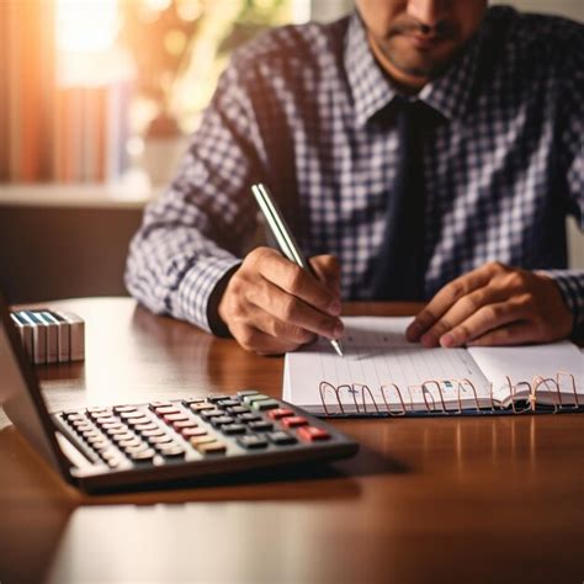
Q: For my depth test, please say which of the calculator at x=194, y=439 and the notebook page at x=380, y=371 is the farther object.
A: the notebook page
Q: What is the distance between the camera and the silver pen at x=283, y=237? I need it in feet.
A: roughly 4.3 ft
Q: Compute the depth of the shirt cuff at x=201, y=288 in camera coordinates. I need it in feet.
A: roughly 4.5 ft
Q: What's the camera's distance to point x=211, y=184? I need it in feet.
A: roughly 5.5 ft
